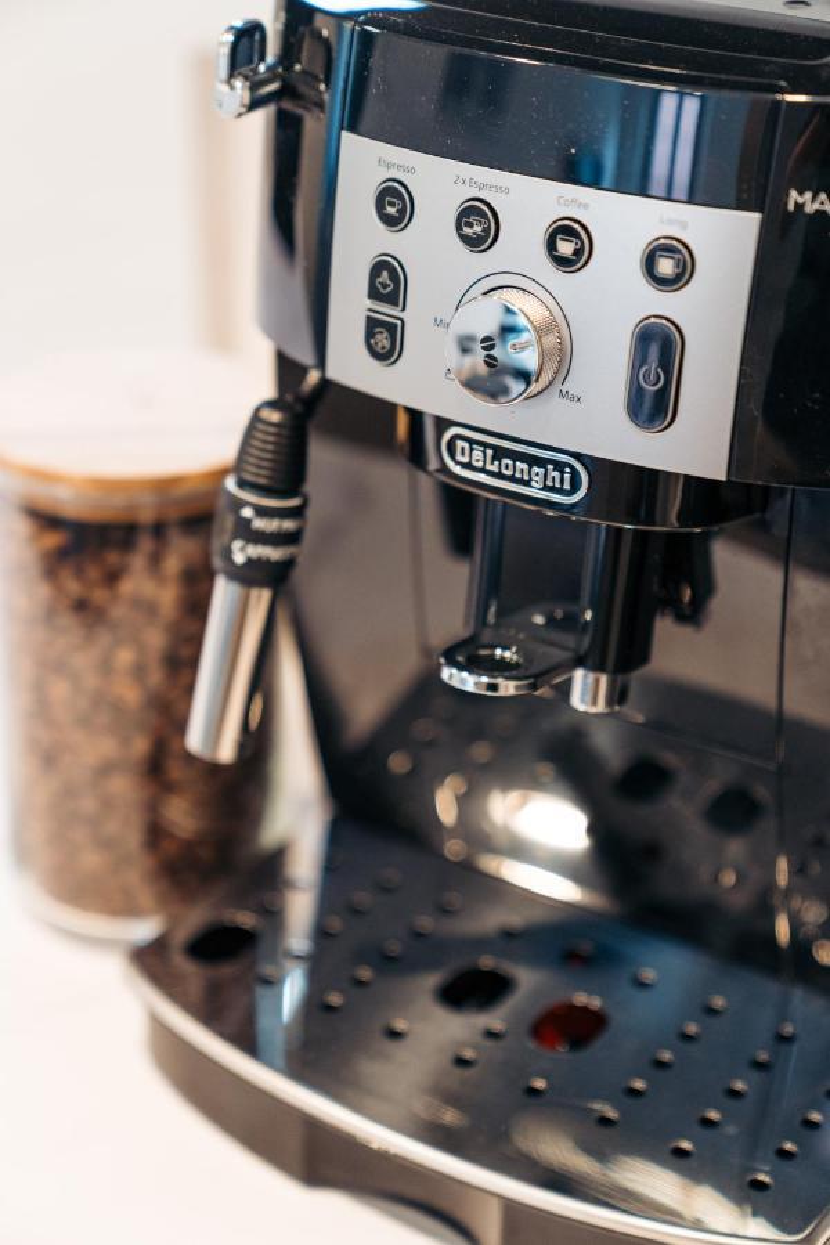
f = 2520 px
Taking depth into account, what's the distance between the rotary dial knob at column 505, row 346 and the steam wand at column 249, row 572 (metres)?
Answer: About 0.156 m.
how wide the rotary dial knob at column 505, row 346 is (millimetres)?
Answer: 36 mm
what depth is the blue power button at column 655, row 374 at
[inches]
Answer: The blue power button at column 655, row 374 sits about 30.3 in away.
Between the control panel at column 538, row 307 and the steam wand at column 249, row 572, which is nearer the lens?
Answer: The control panel, I think.
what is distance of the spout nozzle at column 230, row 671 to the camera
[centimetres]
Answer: Looks like 91.4 cm.
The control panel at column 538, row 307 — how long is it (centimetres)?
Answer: Estimated 12.9 cm.
